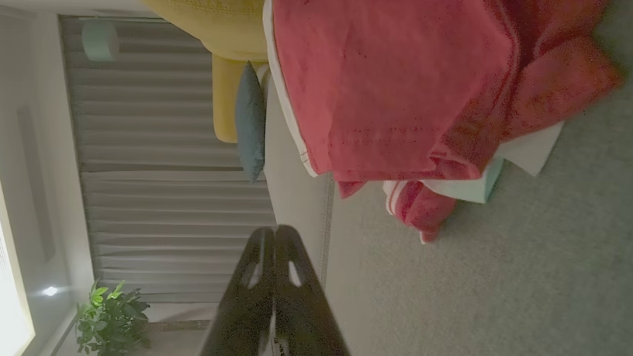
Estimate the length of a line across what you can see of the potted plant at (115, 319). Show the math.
Real size ≈ 73.1 cm
Edges: (77, 350), (140, 299)
Size in pixels = √((140 - 77)² + (350 - 299)²) = 81 px
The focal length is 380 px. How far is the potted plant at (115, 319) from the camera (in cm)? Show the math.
Distance = focal length × real size / size in pixels = 380 × 73.1 / 81 = 342.9 cm
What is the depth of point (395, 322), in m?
0.257
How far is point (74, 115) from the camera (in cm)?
376.8
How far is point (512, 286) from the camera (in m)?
0.158
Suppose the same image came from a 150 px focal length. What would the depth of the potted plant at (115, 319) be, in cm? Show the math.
Distance = focal length × real size / size in pixels = 150 × 73.1 / 81 = 135.4 cm
